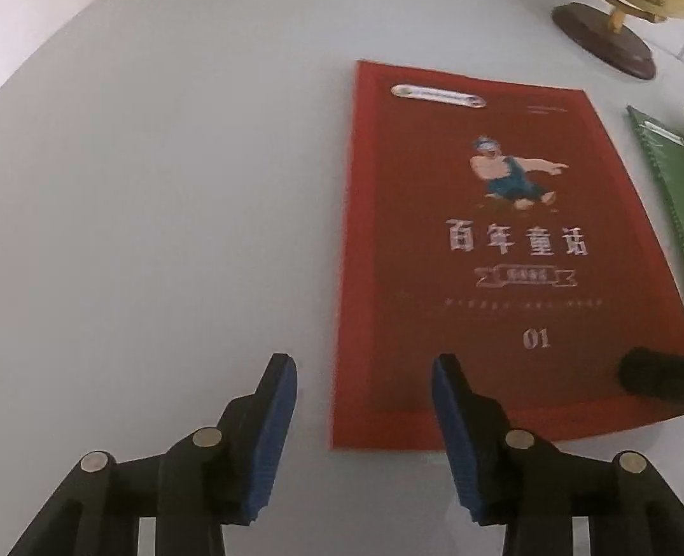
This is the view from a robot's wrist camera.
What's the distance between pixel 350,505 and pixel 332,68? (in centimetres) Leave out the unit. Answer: 24.1
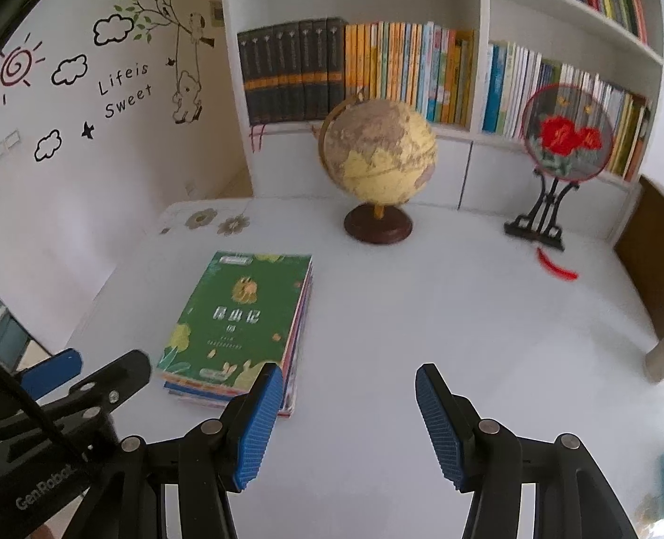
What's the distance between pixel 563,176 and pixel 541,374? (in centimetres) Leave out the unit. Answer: 39.2
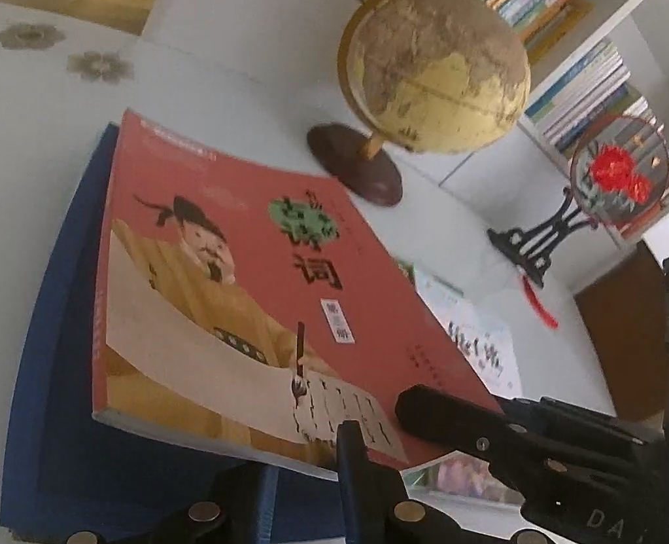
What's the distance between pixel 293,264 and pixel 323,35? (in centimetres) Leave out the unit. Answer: 39.0
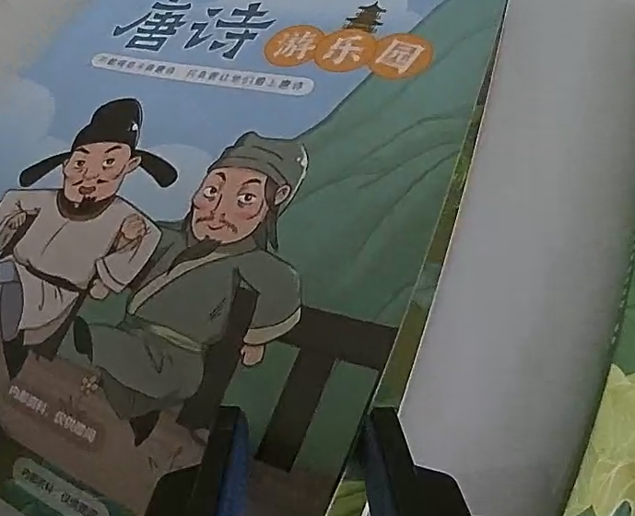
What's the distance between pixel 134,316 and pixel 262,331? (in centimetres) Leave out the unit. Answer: 3.6
